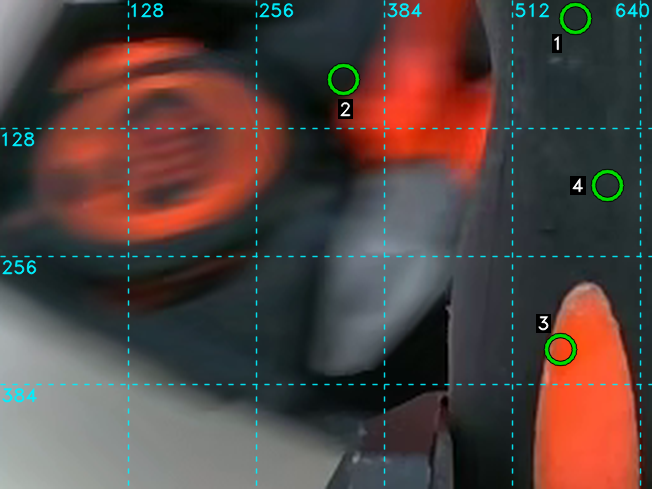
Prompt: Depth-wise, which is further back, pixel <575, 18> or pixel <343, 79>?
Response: Pixel <343, 79>.

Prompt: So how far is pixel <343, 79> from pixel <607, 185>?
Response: 14.4 centimeters.

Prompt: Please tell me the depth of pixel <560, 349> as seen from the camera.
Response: 8.0 centimeters.

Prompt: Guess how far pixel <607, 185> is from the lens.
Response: 8.6 centimeters.

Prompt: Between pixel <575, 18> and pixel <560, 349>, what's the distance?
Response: 3.2 centimeters.

